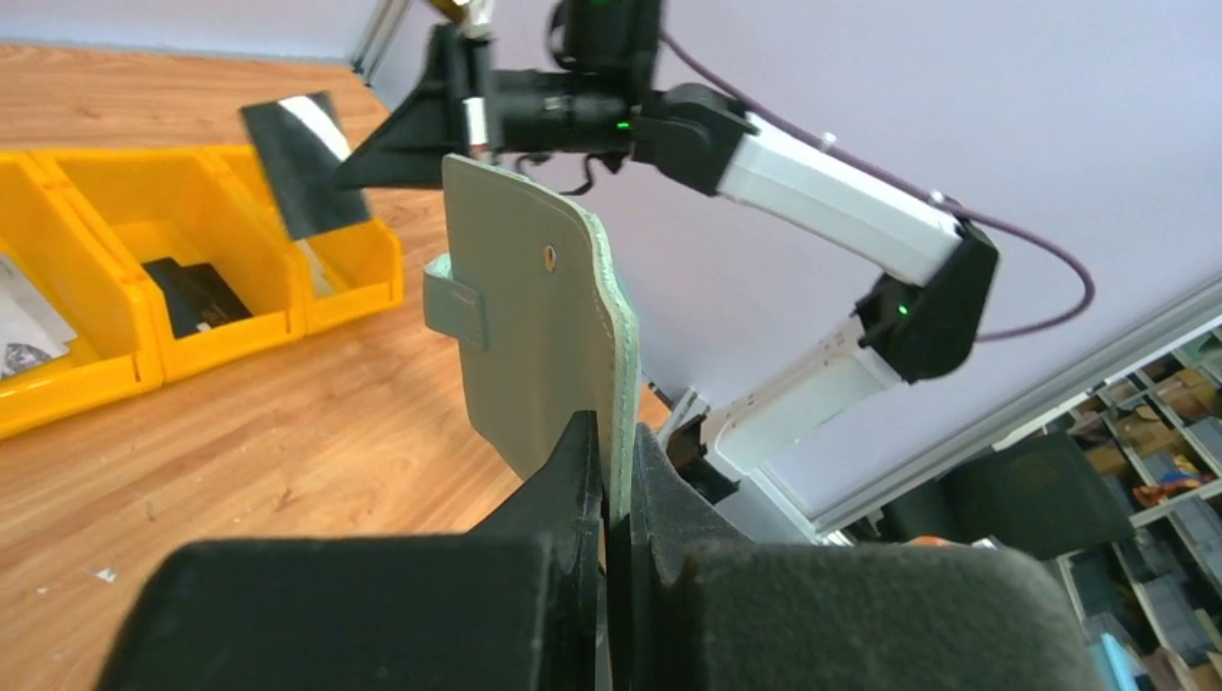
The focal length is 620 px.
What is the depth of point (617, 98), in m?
0.439
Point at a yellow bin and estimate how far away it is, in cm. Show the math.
Location: (159, 208)
Edges: (132, 149), (251, 353)
Apparent size = √((251 - 132)² + (353 - 149)²) = 236 px
Physical size ≈ 18.5 cm
Depth = focal length × physical size / apparent size = 620 × 18.5 / 236 = 48.6 cm
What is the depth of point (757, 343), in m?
0.916
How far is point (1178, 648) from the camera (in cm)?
354.9
